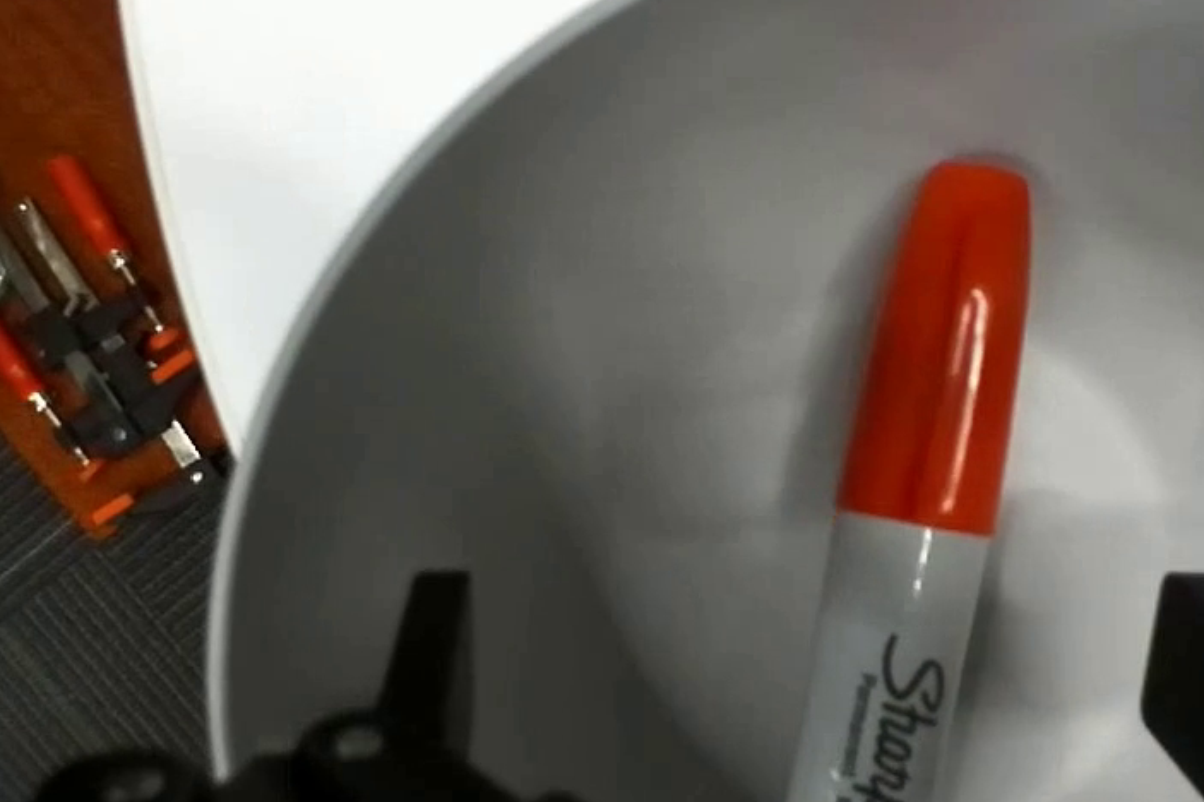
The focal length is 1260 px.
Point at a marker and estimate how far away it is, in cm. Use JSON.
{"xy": [930, 425], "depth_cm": 17.1}
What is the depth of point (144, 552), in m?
0.972
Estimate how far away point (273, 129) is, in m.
0.195
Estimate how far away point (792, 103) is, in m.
0.153
